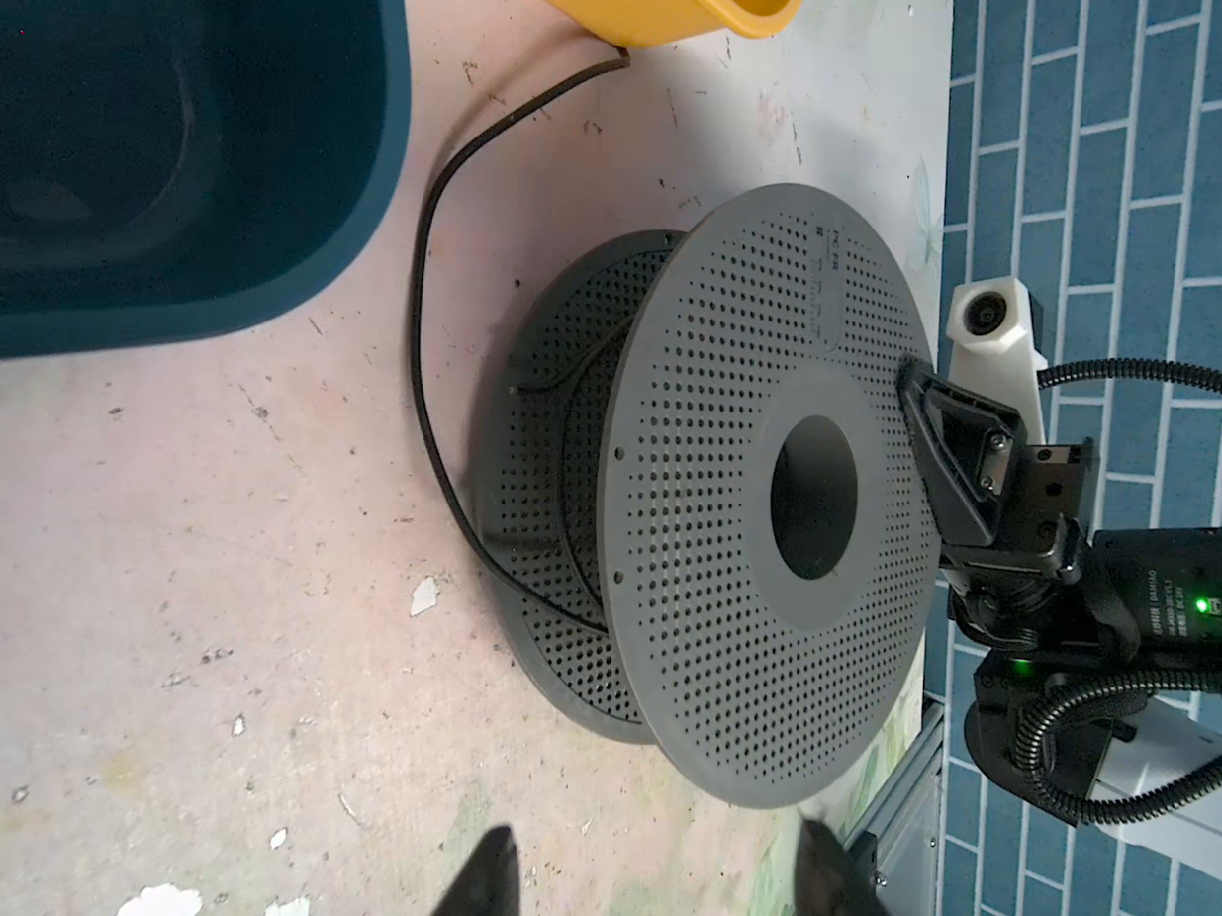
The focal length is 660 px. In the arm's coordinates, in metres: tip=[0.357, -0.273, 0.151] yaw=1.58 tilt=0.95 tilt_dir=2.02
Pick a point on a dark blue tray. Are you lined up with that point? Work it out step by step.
Dark blue tray: pixel (67, 32)
Going straight down, the gripper lands at: (237, 633)
Offset right in the picture ≈ -0.026 m
Offset up in the picture ≈ 0.131 m
Picture right, in the arm's axes = (cos(yaw), sin(yaw)) = (cos(1.58), sin(1.58)) = (-0.009, 1.000)
Picture up, in the arm's axes = (-sin(yaw), cos(yaw)) = (-1.000, -0.009)
Move = offset right · picture right + offset up · picture up = -0.026 · (-0.009, 1.000) + 0.131 · (-1.000, -0.009) = (-0.131, -0.027) m
Target = tip + move = (0.357, -0.273) + (-0.131, -0.027) = (0.226, -0.300) m
Distance to move = √((-0.131)² + (-0.027)²) = 0.134 m
Lined up (within 0.02 m)? 0.134 ≥ 0.02, so no
